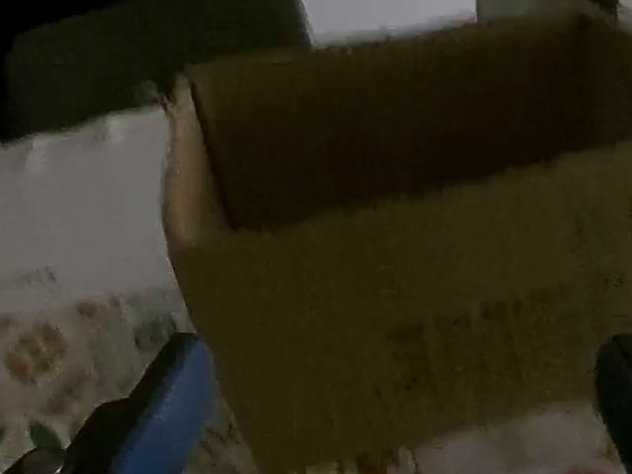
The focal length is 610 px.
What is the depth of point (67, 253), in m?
0.422
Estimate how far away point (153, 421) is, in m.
0.087
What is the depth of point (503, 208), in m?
0.201
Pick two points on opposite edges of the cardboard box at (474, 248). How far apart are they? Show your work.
Physical span ≈ 19.8 cm
Edge pixels: (429, 34), (510, 416)
Span in pixels = √((510 - 429)² + (416 - 34)²) = 390 px
